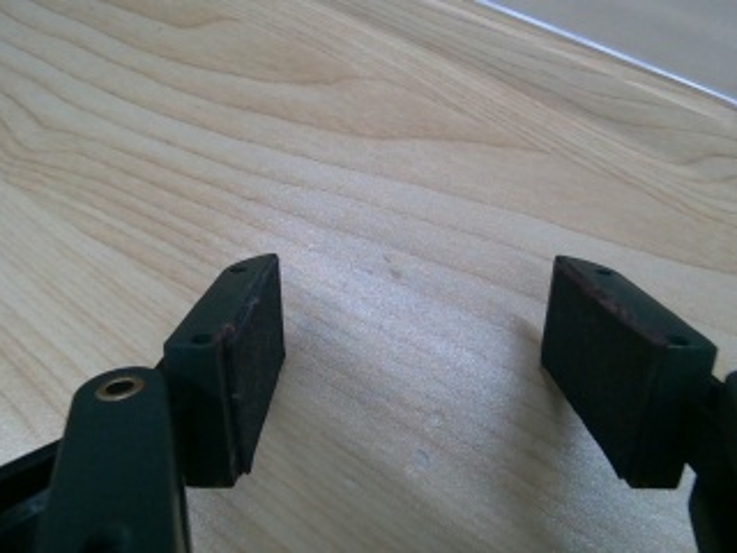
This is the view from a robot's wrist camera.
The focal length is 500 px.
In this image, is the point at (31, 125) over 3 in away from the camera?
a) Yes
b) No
a) Yes

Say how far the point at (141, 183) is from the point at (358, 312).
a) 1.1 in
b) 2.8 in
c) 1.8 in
b) 2.8 in

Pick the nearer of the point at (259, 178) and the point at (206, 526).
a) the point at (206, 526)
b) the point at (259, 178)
a) the point at (206, 526)

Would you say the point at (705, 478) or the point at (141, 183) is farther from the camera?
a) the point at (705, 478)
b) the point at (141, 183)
b) the point at (141, 183)

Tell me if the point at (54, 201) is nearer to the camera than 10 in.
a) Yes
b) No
a) Yes

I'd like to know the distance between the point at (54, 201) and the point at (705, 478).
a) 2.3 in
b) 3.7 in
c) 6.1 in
c) 6.1 in

